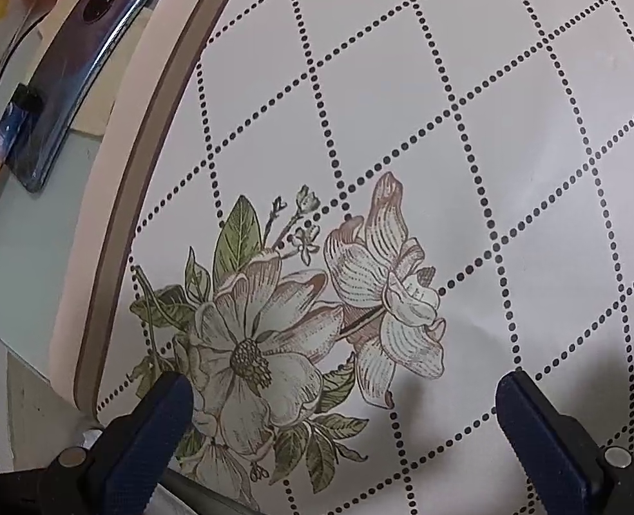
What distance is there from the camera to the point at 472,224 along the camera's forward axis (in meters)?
0.151

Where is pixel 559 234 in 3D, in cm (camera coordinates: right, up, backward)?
(10.1, 1.0, -14.3)

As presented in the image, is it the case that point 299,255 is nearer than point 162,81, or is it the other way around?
point 299,255

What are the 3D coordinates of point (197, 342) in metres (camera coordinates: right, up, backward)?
(-0.057, -0.040, -0.178)

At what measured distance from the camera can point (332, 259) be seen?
16.4 cm

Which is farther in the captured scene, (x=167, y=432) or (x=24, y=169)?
(x=24, y=169)

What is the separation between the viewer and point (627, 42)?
132mm

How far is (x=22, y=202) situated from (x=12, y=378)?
377mm

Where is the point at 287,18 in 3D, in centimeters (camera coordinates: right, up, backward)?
(-1.6, 11.9, -17.2)

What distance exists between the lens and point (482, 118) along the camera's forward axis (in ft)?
0.495

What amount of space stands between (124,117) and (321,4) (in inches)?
4.74

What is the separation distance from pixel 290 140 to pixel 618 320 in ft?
0.550

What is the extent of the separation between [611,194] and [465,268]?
3.03 inches

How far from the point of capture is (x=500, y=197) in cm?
14.9

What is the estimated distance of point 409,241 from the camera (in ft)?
0.518

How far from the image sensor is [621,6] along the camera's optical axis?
131 millimetres

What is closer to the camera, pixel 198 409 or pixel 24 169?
pixel 198 409

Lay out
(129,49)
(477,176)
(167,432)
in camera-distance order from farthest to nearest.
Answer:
1. (129,49)
2. (477,176)
3. (167,432)

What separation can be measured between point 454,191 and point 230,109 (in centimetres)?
10.9

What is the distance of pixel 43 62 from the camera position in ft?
0.681

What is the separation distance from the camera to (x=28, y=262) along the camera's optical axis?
8.40 inches

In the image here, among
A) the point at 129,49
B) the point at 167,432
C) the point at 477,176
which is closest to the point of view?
the point at 167,432

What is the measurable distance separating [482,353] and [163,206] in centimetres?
16.1
